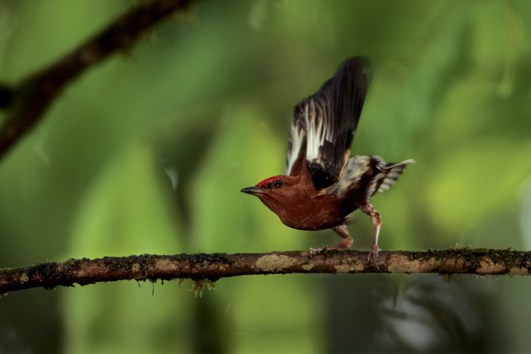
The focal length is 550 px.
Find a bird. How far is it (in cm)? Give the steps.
Location: (328, 163)
Edges: (311, 255), (348, 59)
Span in the image = sqrt((348 - 311)^2 + (255 - 59)^2) = 199 px
Real span ≈ 8.4 cm
Distance from the camera = focal length * real span / span in the image = 550 * 8.4 / 199 = 23.2 cm
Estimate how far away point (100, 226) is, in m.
0.253
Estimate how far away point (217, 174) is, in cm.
26.6
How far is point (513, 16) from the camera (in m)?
0.270
